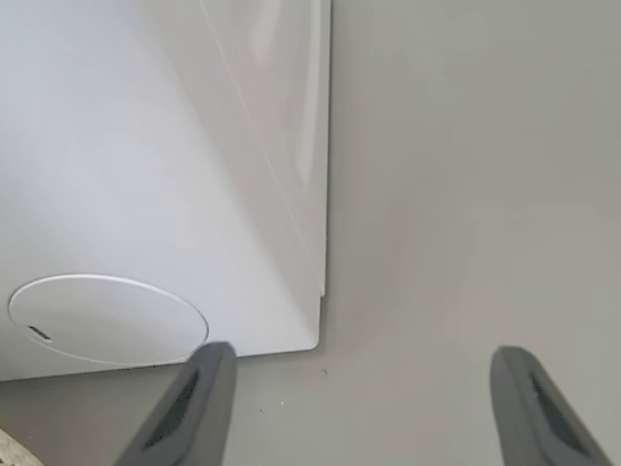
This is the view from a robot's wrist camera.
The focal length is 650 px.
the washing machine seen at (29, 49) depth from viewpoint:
8 in
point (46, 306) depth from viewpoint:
14 in
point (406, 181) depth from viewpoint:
18 in
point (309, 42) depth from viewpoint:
18 in
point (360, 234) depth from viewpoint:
17 in
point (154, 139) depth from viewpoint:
10 in
